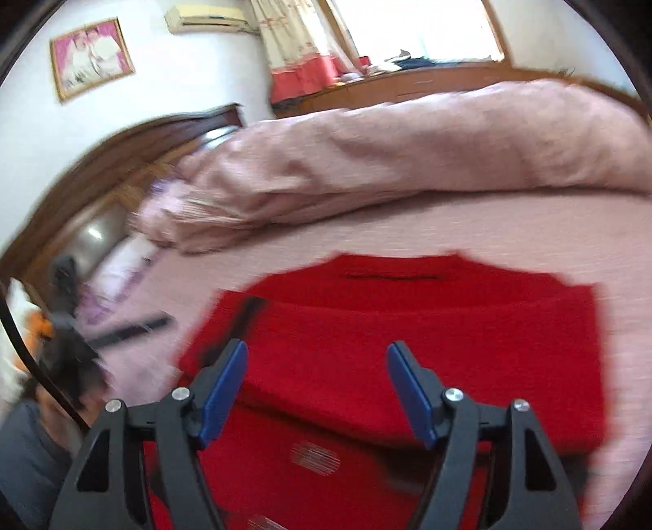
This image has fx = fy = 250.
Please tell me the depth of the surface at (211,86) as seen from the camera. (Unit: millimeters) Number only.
1408
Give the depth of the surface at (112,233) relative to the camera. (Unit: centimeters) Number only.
90.9
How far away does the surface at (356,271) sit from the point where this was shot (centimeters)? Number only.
29.1
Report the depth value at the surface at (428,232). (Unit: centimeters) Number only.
30.1
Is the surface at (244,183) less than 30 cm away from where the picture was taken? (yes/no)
No.
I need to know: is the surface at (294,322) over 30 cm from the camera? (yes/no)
No.
